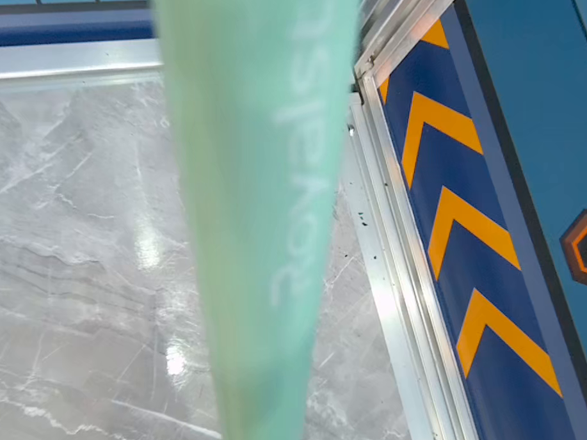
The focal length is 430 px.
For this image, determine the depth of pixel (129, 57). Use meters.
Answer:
0.322
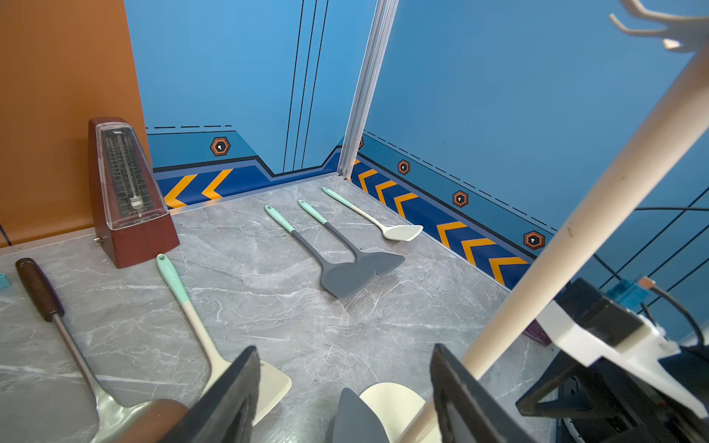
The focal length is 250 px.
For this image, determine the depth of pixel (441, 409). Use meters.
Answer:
0.083
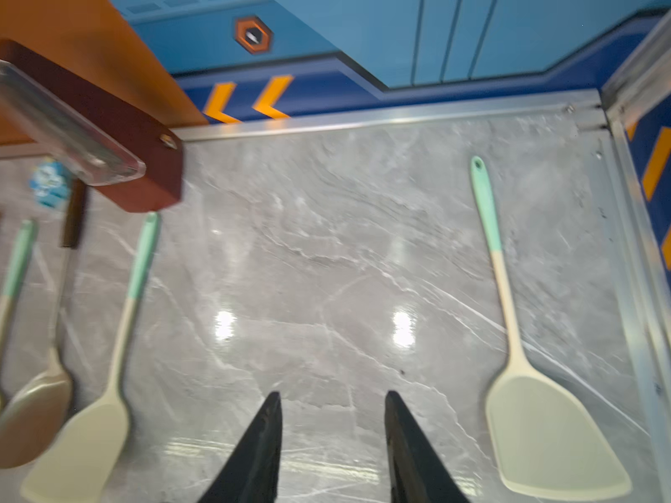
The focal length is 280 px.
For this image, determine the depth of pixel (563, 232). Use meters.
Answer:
0.322
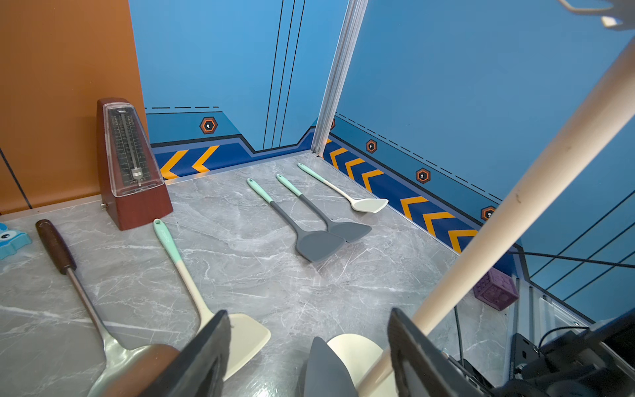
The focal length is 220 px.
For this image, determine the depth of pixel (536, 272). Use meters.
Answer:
0.574
